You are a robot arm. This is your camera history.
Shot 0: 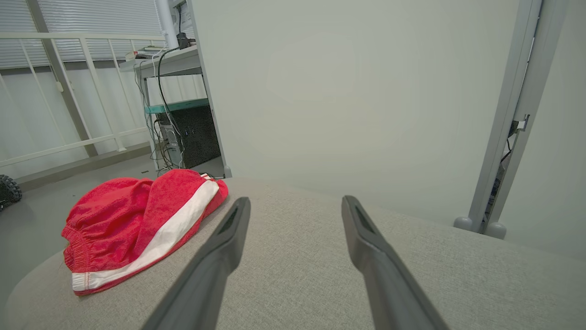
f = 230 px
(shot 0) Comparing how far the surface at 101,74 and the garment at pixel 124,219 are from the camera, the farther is the surface at 101,74.
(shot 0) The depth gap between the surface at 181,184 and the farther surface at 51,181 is 116.2 centimeters.
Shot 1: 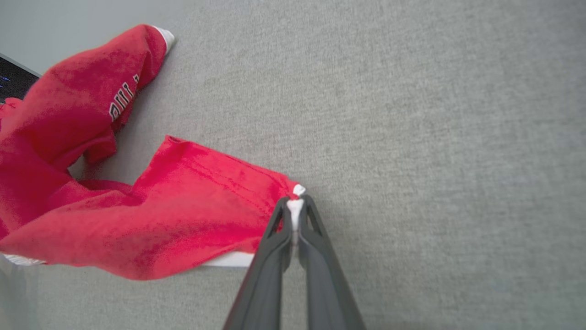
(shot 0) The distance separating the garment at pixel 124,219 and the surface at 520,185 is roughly 78.1 centimeters.
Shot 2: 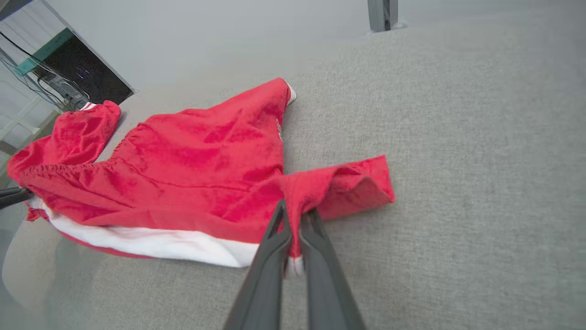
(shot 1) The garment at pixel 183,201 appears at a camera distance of 14.2 centimeters.
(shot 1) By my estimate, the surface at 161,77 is 20.6 centimeters from the camera.
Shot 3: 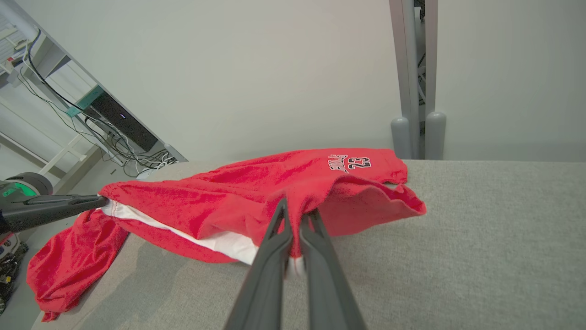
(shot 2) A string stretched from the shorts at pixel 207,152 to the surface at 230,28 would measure 60.2 centimeters.
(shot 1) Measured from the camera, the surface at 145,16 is 29.1 centimeters away.
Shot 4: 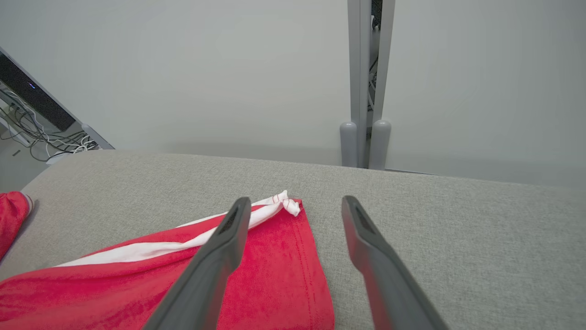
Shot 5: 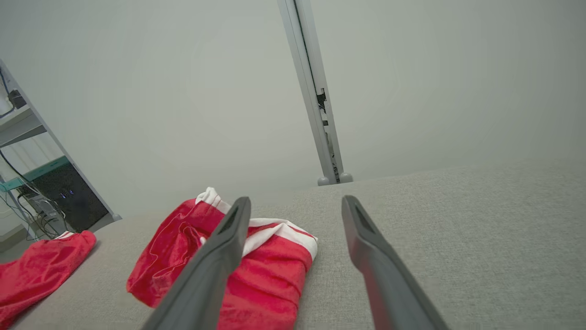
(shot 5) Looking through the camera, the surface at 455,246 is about 22.7 centimeters away.
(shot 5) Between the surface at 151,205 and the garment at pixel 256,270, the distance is 90.5 centimeters.
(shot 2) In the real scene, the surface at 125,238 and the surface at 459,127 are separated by 27.8 centimeters, point to point.
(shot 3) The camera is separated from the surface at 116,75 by 61.7 centimeters.
